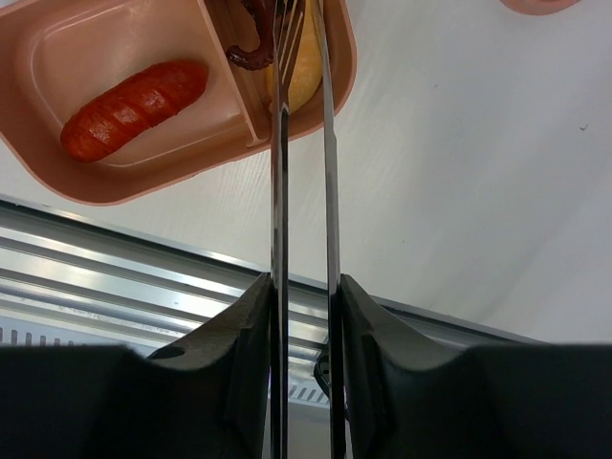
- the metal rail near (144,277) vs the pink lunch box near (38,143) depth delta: 87 mm
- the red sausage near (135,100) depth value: 195 mm
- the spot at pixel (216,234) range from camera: 282 mm
